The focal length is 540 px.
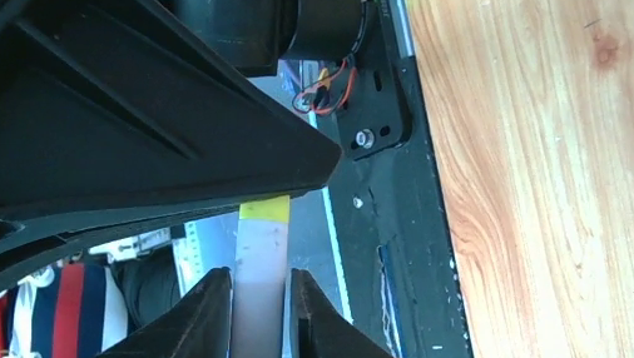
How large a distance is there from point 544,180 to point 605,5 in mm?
85

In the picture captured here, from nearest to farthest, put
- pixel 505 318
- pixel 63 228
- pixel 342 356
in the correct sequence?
pixel 342 356 → pixel 63 228 → pixel 505 318

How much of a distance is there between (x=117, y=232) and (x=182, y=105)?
0.122ft

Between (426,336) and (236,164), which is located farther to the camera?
(426,336)

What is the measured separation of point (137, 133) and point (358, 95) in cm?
28.2

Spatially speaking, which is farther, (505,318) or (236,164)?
(505,318)

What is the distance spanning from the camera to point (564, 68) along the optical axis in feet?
0.881

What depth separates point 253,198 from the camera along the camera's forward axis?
133 millimetres

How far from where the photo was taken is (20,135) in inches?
4.46

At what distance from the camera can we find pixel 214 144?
13.0cm

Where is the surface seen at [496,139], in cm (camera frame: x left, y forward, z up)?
(-9.8, 30.5, 2.1)

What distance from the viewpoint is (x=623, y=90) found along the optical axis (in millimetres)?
246

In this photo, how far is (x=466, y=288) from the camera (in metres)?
0.330

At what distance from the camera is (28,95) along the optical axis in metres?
0.117

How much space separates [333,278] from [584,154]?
0.238 m

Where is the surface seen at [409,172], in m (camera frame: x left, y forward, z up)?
(-0.061, 0.365, 0.004)

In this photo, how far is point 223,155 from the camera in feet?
0.425

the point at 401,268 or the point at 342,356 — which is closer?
the point at 342,356

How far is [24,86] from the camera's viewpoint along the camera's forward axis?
117 millimetres

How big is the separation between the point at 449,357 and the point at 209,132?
0.898 ft

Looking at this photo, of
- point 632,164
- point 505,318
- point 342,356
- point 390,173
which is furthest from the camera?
point 390,173

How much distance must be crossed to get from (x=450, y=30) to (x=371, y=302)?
0.199m

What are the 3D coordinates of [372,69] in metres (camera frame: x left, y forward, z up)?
(-0.037, 0.375, 0.074)
